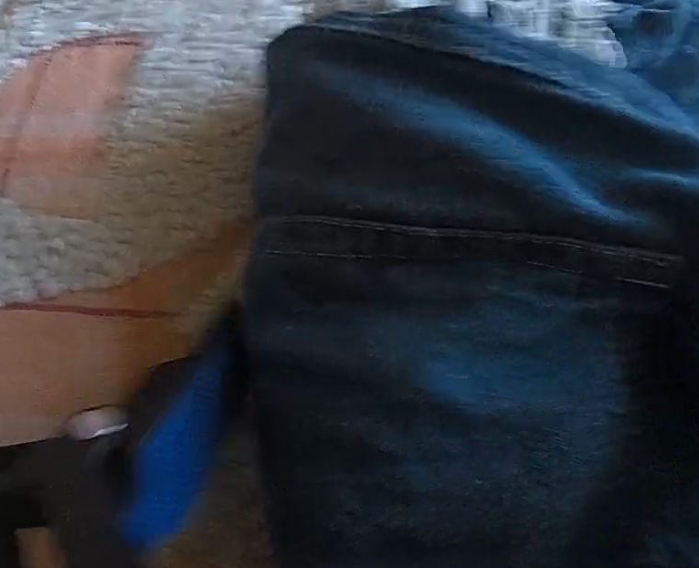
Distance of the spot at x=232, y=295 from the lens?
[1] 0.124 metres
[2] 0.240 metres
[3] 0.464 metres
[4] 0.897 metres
1
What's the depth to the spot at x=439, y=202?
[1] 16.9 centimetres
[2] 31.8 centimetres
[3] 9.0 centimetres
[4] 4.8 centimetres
3
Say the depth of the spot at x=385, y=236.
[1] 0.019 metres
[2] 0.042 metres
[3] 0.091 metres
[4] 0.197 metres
3
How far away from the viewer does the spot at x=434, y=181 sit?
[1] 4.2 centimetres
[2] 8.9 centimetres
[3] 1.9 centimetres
2
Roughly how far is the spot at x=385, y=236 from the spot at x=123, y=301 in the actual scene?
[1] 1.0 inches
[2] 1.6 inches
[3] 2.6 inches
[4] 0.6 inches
3
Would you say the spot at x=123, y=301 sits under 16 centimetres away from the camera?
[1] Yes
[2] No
1
